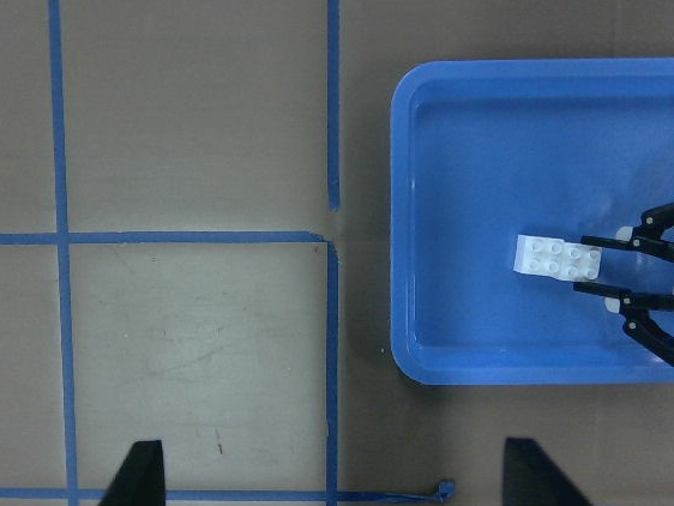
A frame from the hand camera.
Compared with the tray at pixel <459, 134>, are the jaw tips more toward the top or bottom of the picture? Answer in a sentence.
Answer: The jaw tips are closer to the bottom edge than the tray at pixel <459, 134>.
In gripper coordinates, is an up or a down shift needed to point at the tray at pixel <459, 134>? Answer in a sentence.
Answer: To aim directly at the tray at pixel <459, 134>, the end effector must shift, in its own frame, up.
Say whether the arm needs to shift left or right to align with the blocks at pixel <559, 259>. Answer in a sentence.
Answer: Measured against the claw, the blocks at pixel <559, 259> lies right.
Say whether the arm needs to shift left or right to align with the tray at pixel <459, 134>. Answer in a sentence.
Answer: Measured against the claw, the tray at pixel <459, 134> lies right.
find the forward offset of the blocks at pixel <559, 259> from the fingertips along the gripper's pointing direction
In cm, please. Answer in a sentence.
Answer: Along where the gripper points, the separation between its tips and the blocks at pixel <559, 259> is 31.2 centimeters.
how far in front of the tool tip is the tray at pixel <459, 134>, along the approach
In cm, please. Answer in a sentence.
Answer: The fingertips would draw level with the tray at pixel <459, 134> after a forward move of 33.5 centimeters.
